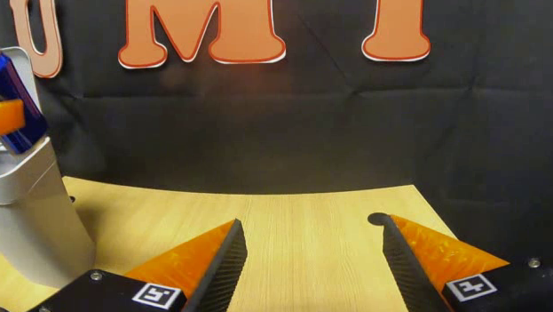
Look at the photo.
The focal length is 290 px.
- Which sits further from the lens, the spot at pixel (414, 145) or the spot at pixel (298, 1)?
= spot at pixel (414, 145)
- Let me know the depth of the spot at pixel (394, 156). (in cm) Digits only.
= 62.6
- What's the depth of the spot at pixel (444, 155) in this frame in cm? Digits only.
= 62.1
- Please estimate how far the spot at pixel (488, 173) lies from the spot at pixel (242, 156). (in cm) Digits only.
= 62.9
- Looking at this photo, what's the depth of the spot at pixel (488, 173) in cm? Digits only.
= 59.6
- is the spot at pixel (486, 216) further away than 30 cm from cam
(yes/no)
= Yes
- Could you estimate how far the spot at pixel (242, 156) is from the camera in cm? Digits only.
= 63.1
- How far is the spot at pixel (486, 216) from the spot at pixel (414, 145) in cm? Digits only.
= 37.8
